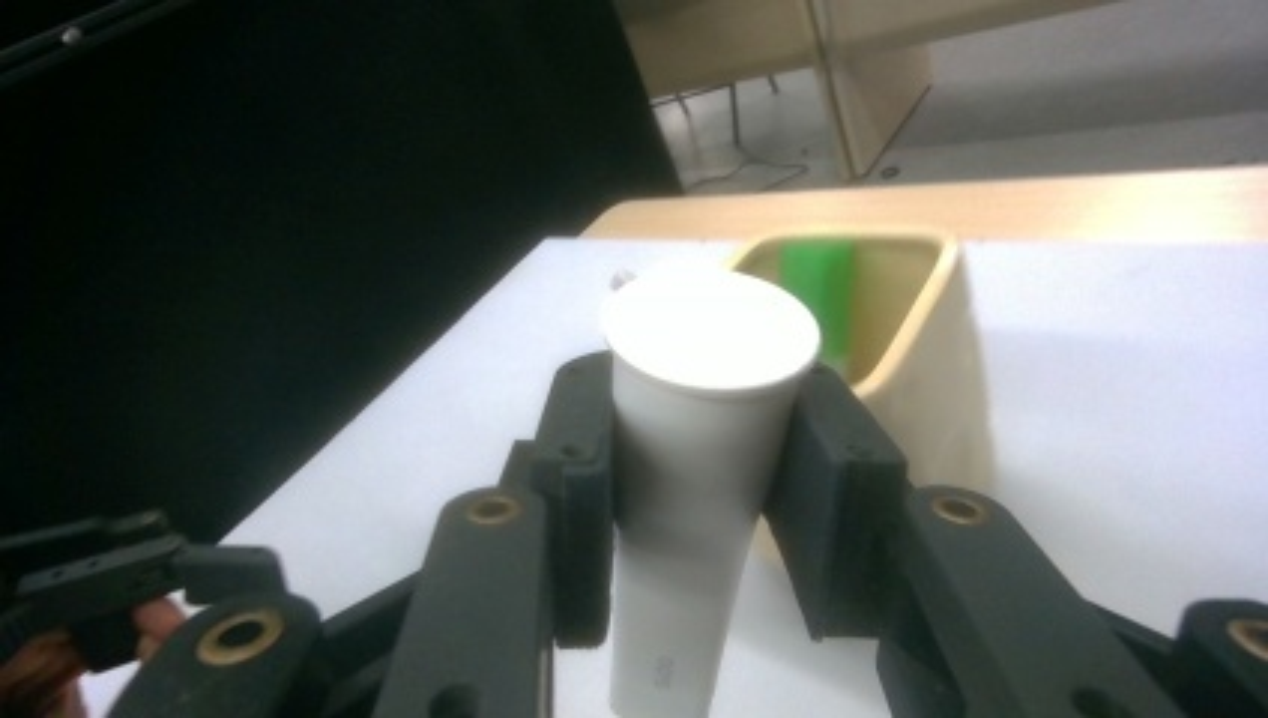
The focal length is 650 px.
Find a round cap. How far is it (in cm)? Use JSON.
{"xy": [707, 327], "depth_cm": 8.9}
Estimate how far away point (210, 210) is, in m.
0.92
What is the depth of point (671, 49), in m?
1.72
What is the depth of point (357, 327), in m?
1.07
